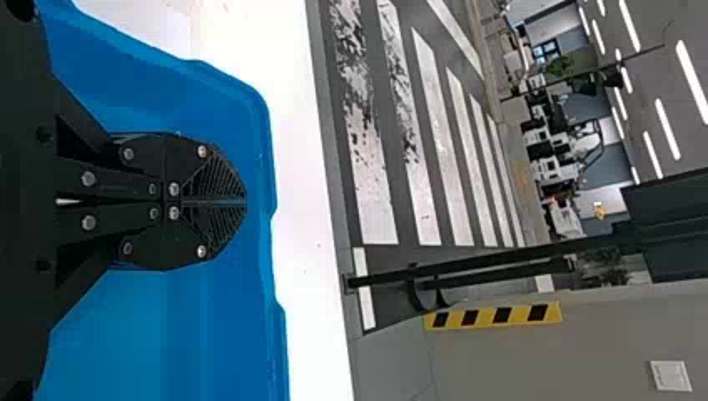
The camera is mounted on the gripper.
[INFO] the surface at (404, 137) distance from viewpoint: 2.83 m.
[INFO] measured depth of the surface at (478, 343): 2.09 m.
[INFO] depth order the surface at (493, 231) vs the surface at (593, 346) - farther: The surface at (493, 231).
